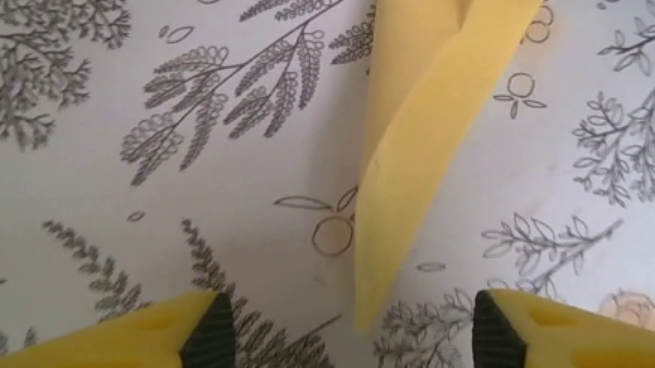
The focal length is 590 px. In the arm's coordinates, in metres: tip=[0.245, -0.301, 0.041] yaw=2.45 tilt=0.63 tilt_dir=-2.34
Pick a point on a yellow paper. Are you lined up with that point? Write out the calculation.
Yellow paper: at (454, 18)
Going straight down, the gripper lands at: (345, 292)
Offset right in the image ~ 0.023 m
Offset up in the image ~ 0.055 m
Image right, in the arm's axes = (cos(yaw), sin(yaw)) = (cos(2.45), sin(2.45)) = (-0.770, 0.638)
Image up, in the arm's axes = (-sin(yaw), cos(yaw)) = (-0.638, -0.770)
Move = offset right * image right + offset up * image up = 0.023 * (-0.770, 0.638) + 0.055 * (-0.638, -0.770) = (-0.053, -0.028) m
New position = tip + move = (0.245, -0.301) + (-0.053, -0.028) = (0.192, -0.329) m
Distance to move = sqrt((-0.053)**2 + (-0.028)**2) = 0.060 m
Lined up (within 0.02 m)? 0.060 >= 0.02, so no
